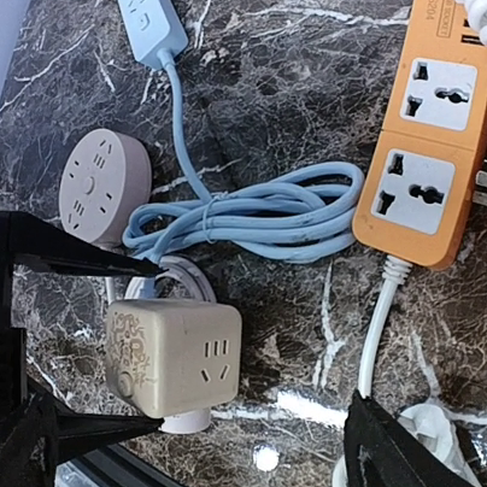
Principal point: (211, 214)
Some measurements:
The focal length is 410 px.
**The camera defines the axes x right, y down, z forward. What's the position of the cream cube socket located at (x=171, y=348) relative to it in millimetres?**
(-19, 64, 189)

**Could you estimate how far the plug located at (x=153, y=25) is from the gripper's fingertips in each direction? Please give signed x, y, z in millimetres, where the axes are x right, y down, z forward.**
(-49, -213, 233)

